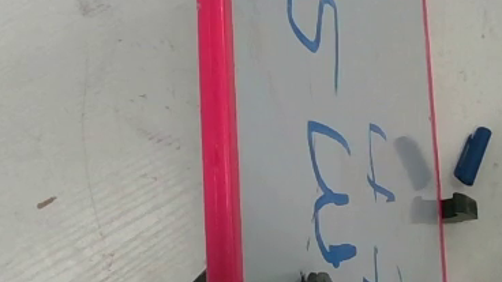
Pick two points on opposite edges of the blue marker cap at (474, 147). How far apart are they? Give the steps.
Actual size ≈ 4.2 cm
Edge pixels: (462, 181), (483, 127)
Apparent size = √((483 − 462)² + (181 − 127)²) = 58 px
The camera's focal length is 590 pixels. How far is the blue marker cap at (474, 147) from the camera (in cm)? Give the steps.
Distance from the camera = focal length × actual size / apparent size = 590 × 4.2 / 58 = 42.7 cm
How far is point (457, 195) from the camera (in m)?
0.395
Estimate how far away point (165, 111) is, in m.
0.379
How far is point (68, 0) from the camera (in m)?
0.376
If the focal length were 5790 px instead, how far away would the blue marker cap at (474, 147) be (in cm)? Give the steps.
Distance from the camera = focal length × actual size / apparent size = 5790 × 4.2 / 58 = 419.3 cm
